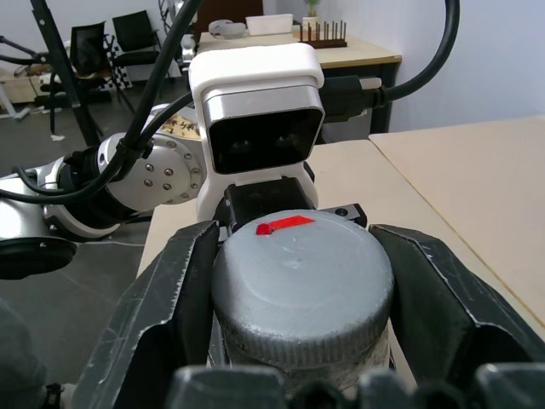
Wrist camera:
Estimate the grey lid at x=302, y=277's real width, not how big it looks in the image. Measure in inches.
1.7 in
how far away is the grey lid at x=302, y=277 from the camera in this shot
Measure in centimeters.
8.1 cm
